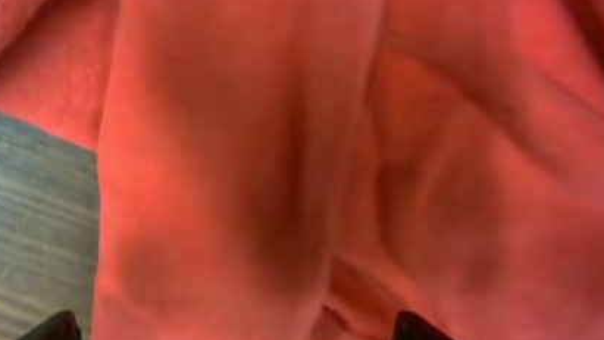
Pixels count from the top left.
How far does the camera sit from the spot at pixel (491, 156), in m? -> 0.127 m
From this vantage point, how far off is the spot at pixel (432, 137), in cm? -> 12.3 cm
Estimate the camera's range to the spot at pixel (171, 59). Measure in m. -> 0.095 m
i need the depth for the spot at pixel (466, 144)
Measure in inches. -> 4.9 in
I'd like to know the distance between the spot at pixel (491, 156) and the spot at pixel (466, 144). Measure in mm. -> 8 mm
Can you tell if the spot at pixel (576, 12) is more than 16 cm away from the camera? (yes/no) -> No
